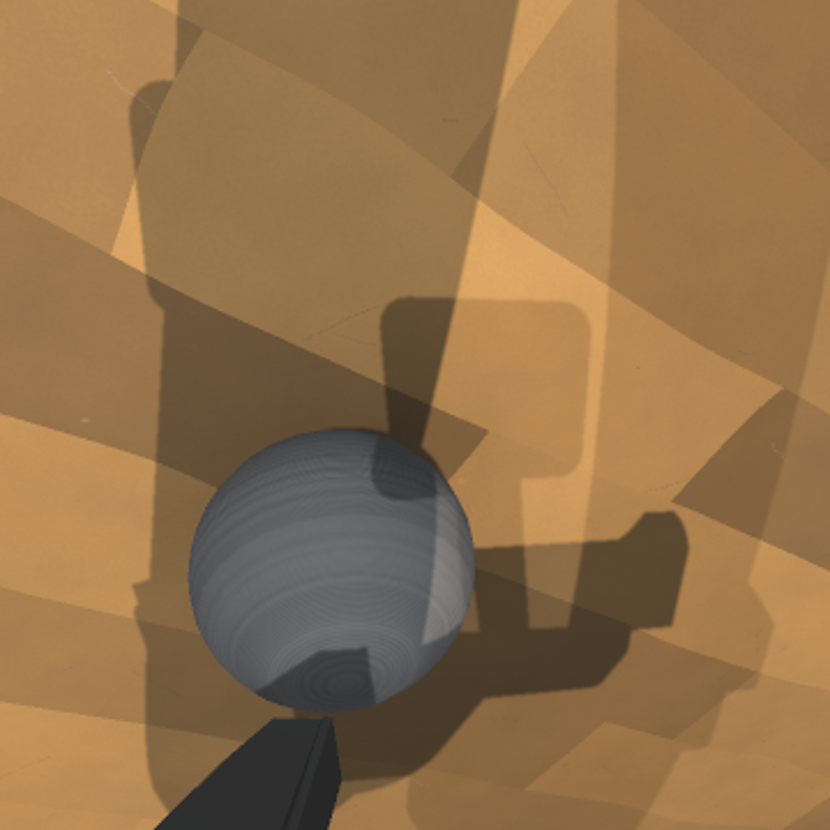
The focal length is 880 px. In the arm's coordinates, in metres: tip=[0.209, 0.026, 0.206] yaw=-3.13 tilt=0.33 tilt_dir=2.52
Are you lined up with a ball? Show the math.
Ball: at (330, 570)
Where the gripper would land: (491, 355)
Error right in the image ≈ -0.045 m
Error up in the image ≈ -0.006 m
Image right, in the arm's axes = (cos(yaw), sin(yaw)) = (cos(-3.13), sin(-3.13)) = (-1.000, -0.012)
Image up, in the arm's axes = (-sin(yaw), cos(yaw)) = (0.012, -1.000)
Move = error right · image right + error up · image up = -0.045 · (-1.000, -0.012) + (-0.006) · (0.012, -1.000) = (0.045, 0.007) m
New position = tip + move = (0.209, 0.026) + (0.045, 0.007) = (0.254, 0.033) m
Distance to move = √(0.045² + 0.007²) = 0.046 m
Lined up (within 0.02 m)? 0.046 ≥ 0.02, so no
